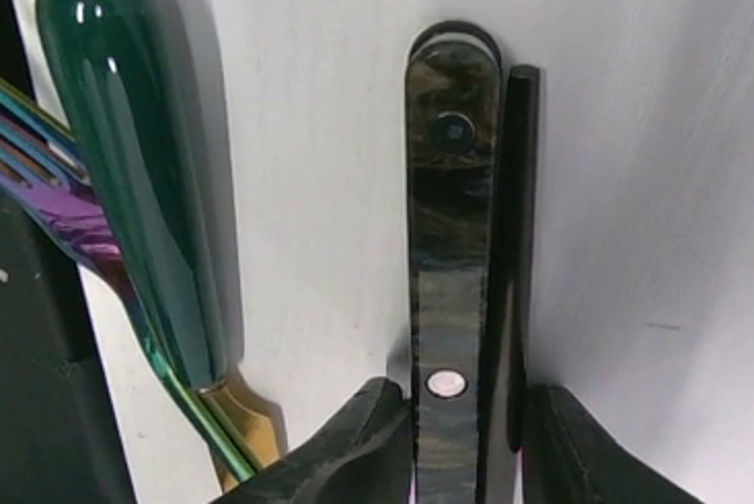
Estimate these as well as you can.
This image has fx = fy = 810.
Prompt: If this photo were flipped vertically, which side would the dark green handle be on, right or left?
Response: Left

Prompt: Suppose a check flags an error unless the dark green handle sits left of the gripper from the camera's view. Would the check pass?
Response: Yes

